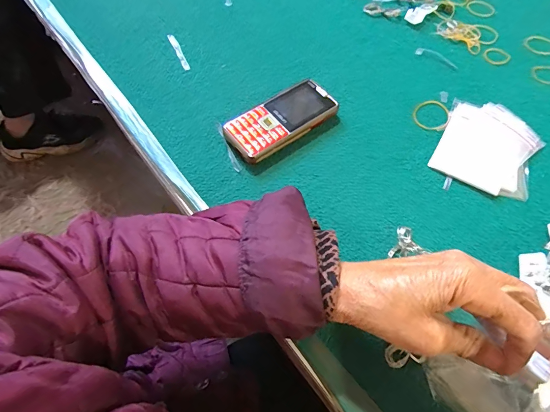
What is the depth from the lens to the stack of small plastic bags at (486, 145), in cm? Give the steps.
Edge pixels: (431, 155), (528, 197)
True size parallel to the image plane: about 11.6 cm
Apparent size = sqrt((528 - 431)^2 + (197 - 155)^2) = 106 px
Focal length: about 350 px
Distance from the camera = focal length * true size / apparent size = 350 * 11.6 / 106 = 38.3 cm
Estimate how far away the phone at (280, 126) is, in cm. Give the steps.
Edge pixels: (234, 148), (327, 93)
True size parallel to the image plane: about 12.3 cm
Apparent size = sqrt((327 - 234)^2 + (148 - 93)^2) = 108 px
Distance from the camera = focal length * true size / apparent size = 350 * 12.3 / 108 = 39.9 cm
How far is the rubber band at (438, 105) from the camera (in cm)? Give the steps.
Edge pixels: (411, 115), (449, 115)
True size parallel to the image plane: about 4.4 cm
Apparent size = 449 - 411 = 38 px
Distance from the camera = focal length * true size / apparent size = 350 * 4.4 / 38 = 40.5 cm
